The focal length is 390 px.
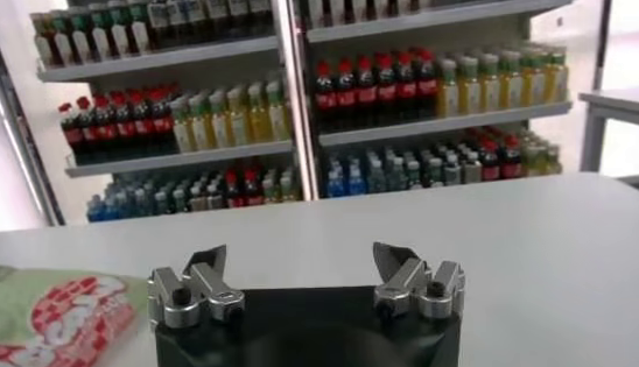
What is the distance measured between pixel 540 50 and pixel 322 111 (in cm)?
77.9

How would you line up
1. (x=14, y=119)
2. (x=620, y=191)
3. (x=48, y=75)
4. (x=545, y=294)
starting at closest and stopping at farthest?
(x=545, y=294) → (x=620, y=191) → (x=48, y=75) → (x=14, y=119)

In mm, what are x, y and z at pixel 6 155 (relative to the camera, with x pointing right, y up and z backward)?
(-1756, 157, -2109)

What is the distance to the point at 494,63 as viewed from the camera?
1.341 metres

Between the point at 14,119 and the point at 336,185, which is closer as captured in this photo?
the point at 336,185

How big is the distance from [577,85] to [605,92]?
44.2 cm

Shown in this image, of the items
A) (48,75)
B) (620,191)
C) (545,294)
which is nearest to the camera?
(545,294)

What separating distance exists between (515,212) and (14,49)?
258.1 centimetres

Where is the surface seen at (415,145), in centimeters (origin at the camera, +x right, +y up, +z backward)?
(40.5, 16.1, -165.2)

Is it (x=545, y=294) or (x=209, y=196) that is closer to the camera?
(x=545, y=294)

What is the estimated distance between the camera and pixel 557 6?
53.31 inches

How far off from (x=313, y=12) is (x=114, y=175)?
119.8 cm

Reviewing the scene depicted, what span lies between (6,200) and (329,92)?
1.977 metres

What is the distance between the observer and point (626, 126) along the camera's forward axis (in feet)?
6.660

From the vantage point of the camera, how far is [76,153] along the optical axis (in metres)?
1.489

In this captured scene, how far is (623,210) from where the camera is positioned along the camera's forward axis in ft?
1.591

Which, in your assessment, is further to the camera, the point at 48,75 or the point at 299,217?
the point at 48,75

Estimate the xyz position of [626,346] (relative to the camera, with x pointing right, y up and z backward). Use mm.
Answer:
(234, -125, -295)

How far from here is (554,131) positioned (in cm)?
179.9

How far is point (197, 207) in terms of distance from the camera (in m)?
1.520

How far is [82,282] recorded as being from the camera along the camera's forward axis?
1.444 feet

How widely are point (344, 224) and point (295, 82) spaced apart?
804 millimetres

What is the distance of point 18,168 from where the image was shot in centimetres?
215.8
